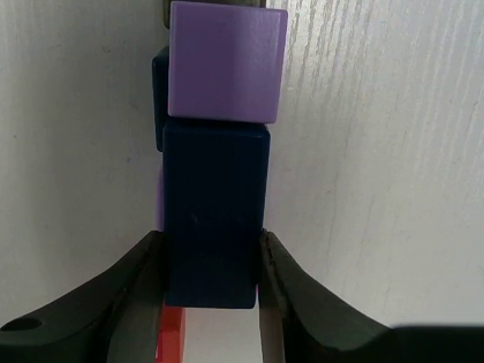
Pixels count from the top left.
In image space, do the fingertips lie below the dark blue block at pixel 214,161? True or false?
true

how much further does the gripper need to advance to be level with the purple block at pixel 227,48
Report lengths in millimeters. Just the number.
21

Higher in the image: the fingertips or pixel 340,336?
the fingertips

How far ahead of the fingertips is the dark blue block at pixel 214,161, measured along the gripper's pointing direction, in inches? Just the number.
0.2

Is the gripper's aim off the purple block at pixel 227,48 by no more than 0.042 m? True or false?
false

